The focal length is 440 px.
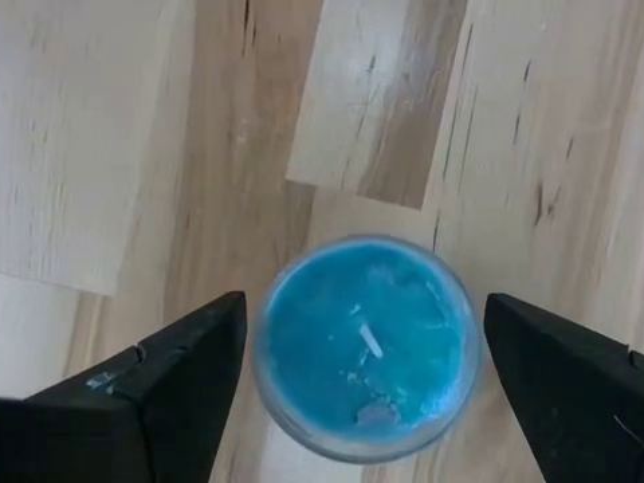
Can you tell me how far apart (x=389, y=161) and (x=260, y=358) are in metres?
0.073

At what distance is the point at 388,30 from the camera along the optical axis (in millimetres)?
136

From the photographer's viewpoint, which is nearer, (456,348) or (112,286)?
(456,348)

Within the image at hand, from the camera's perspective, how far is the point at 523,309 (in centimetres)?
9.2

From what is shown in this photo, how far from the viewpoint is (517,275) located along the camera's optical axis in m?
0.138

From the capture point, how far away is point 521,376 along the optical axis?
0.294ft

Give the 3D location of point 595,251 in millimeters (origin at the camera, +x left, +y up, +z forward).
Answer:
(-89, -3, 139)

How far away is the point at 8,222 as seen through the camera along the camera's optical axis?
5.35 inches

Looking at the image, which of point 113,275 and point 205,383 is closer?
point 205,383

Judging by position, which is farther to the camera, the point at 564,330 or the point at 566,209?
the point at 566,209

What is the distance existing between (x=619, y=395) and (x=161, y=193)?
125 millimetres

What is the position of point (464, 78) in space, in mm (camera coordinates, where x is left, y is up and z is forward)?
(-45, 52, 137)

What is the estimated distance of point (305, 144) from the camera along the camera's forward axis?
13.6cm

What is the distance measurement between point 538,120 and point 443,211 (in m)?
0.042

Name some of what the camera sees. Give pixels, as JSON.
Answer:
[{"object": "blue glass holder", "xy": [366, 346]}]

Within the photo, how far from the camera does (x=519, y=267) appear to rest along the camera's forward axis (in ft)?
0.454

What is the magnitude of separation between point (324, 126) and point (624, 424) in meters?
0.107

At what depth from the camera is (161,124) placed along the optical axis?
0.136 m
